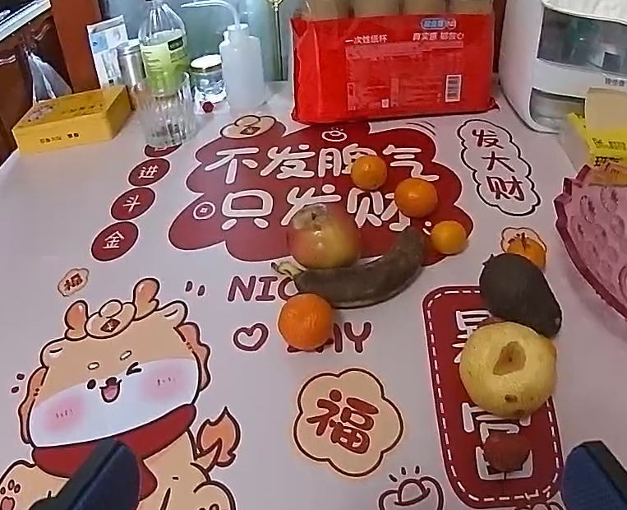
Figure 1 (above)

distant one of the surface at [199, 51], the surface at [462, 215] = the surface at [199, 51]
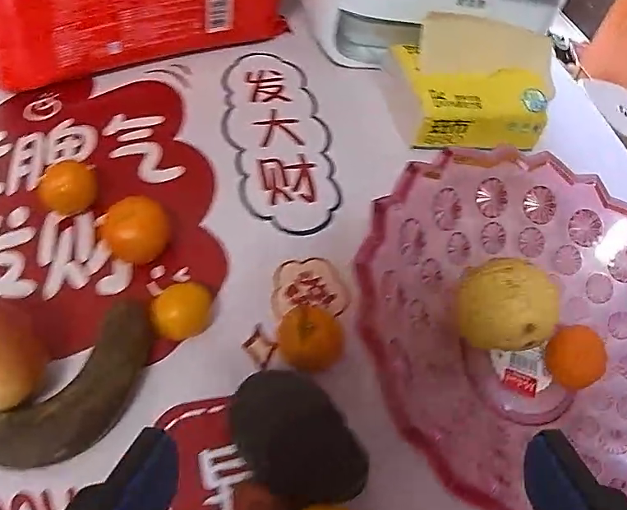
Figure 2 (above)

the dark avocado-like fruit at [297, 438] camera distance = 232 mm
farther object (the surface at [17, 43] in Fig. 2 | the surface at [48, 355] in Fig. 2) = the surface at [17, 43] in Fig. 2
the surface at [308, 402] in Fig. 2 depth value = 240 mm
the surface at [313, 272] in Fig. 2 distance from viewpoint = 346 mm
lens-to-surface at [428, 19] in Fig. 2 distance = 408 mm
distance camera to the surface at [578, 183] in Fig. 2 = 356 mm
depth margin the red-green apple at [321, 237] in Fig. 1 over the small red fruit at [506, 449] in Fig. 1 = 126 mm
